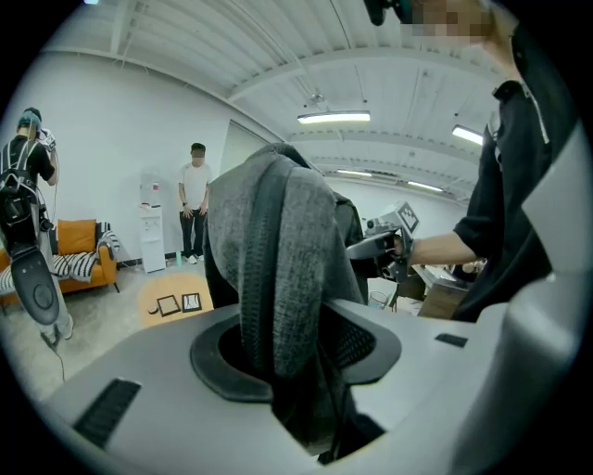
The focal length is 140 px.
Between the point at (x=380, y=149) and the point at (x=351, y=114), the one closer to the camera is the point at (x=351, y=114).
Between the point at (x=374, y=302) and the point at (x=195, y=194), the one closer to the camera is the point at (x=374, y=302).
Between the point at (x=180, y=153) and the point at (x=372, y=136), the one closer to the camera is the point at (x=180, y=153).
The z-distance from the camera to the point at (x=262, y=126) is 2.53 m.
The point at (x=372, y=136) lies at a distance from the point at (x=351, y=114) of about 1.18 m.
